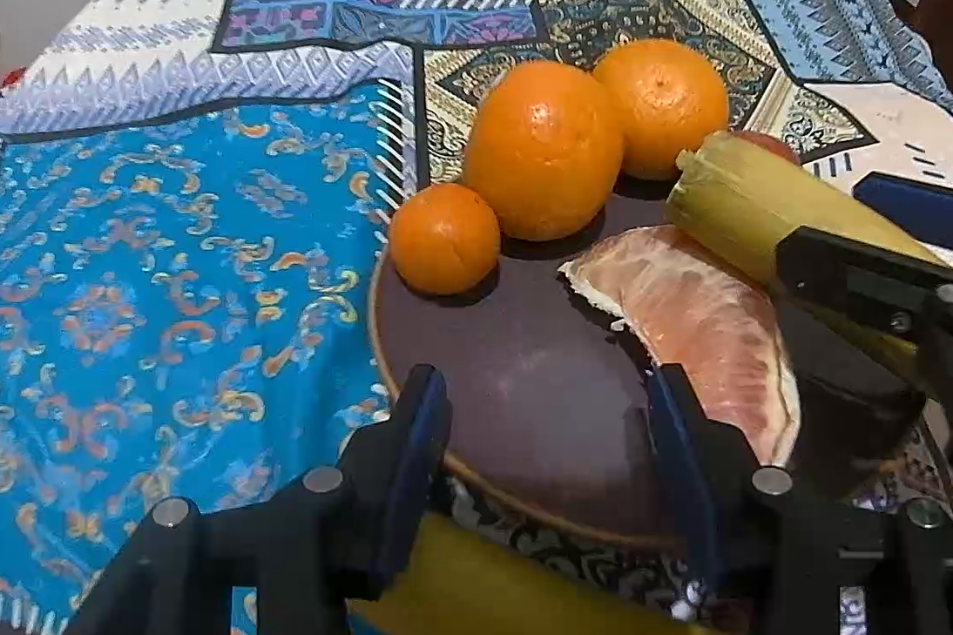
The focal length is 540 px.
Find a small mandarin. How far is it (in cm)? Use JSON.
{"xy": [445, 239], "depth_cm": 16.4}
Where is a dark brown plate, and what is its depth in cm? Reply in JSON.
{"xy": [515, 378], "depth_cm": 15.5}
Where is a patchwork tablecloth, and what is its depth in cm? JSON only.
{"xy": [140, 247], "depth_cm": 16.8}
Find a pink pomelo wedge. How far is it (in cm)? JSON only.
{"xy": [698, 326], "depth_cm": 14.7}
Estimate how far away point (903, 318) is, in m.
0.099
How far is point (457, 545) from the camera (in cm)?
11.0
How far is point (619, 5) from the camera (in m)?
0.301
